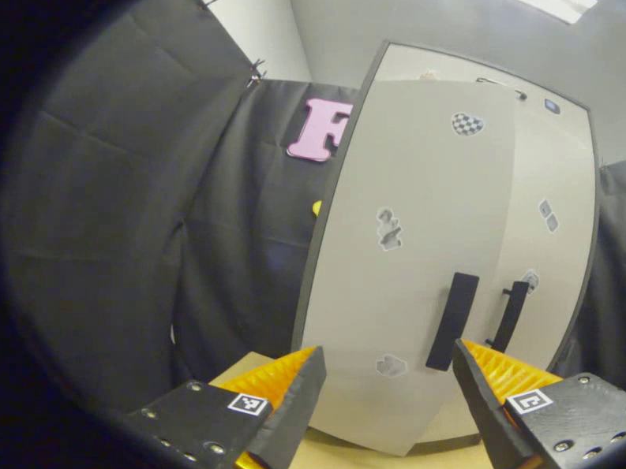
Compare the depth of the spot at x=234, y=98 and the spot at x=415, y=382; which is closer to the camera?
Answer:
The spot at x=415, y=382.
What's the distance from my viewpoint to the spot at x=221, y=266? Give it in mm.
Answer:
968 millimeters.
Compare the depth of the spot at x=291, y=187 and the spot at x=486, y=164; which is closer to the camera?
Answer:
The spot at x=486, y=164.
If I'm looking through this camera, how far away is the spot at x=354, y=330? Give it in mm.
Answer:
341 millimeters.
